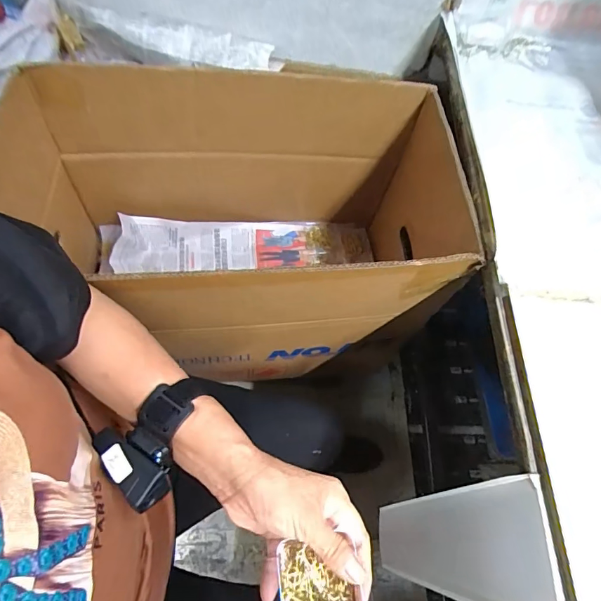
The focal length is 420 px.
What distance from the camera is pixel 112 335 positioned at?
1.153ft

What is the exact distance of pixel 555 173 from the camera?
54.6 cm

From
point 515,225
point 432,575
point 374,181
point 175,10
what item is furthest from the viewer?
point 374,181

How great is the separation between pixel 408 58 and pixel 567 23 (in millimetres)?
247

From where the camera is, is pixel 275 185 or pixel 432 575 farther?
pixel 275 185

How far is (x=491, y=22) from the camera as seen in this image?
65.7 centimetres

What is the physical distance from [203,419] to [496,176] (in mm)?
461

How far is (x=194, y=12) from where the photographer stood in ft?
2.163

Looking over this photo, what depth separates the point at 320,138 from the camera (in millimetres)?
692

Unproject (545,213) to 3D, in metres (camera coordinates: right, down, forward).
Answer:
(0.302, -0.108, 0.513)

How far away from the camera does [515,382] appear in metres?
0.429

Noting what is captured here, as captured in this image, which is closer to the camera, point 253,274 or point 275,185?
point 253,274

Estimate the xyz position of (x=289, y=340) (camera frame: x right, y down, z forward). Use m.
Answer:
(-0.017, 0.061, 0.646)

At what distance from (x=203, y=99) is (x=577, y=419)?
0.605m

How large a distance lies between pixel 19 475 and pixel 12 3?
0.635 meters

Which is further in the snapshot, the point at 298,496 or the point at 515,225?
the point at 515,225

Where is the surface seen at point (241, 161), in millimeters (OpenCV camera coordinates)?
(-104, -243, 724)

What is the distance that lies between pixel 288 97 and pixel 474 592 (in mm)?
626

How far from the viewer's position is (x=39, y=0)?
1.825ft

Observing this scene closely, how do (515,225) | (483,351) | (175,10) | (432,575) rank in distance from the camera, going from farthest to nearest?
(483,351)
(175,10)
(515,225)
(432,575)

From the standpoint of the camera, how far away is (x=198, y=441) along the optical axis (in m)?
0.325

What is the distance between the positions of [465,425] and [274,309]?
79.2cm

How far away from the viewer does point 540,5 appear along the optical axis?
63.9 cm
